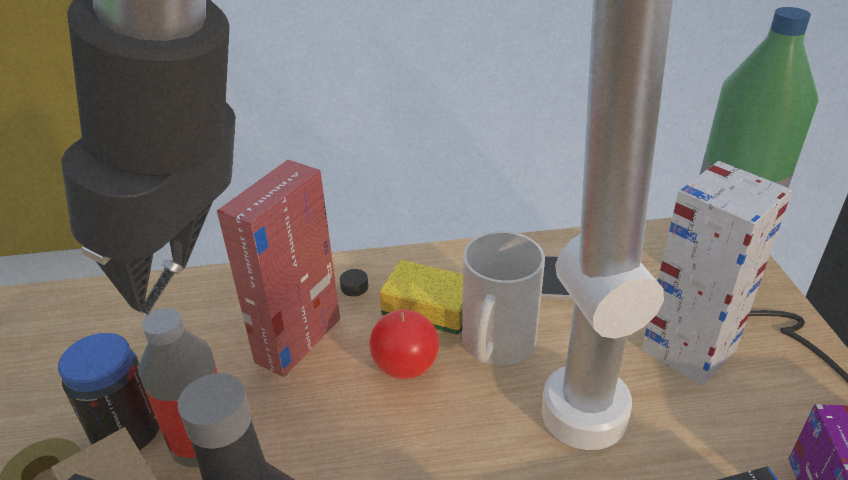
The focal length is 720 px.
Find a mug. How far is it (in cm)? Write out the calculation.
Position in the image: (501, 297)
Endpoints: (502, 365), (504, 231)
Apparent span = √((504 - 502)² + (365 - 231)²) = 134 px
True span ≈ 13.7 cm
Distance = focal length · true span / apparent span = 720 · 13.7 / 134 = 73.6 cm
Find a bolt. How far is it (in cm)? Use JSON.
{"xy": [161, 283], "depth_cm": 45.0}
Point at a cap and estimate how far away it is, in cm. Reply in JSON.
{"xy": [354, 282], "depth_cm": 82.2}
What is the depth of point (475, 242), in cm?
72.1
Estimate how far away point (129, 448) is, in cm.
57.4
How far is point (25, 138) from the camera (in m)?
1.693
